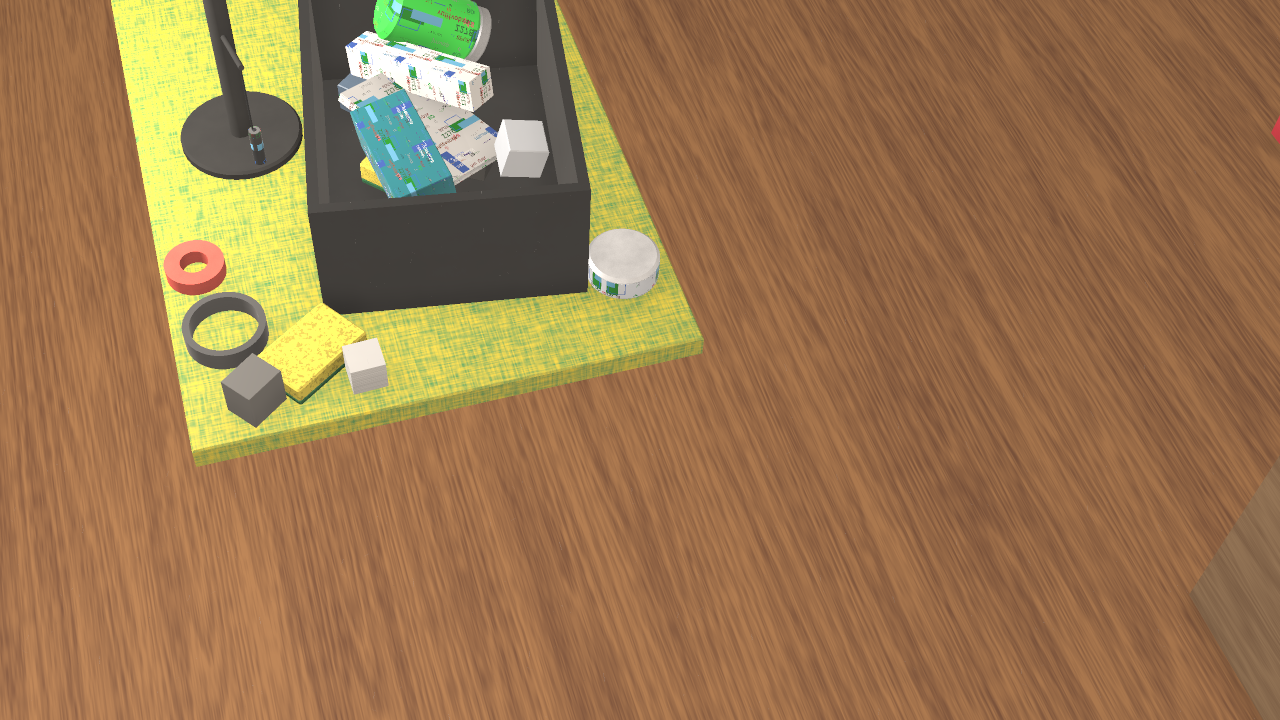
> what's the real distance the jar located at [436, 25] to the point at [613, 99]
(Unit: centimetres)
155 cm
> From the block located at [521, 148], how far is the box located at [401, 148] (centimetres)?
15 cm
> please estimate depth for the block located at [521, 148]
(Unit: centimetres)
181 cm
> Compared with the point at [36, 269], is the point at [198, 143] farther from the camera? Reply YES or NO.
NO
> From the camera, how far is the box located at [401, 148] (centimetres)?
174 cm
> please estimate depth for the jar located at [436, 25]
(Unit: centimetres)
187 cm
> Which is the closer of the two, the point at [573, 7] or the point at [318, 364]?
the point at [318, 364]
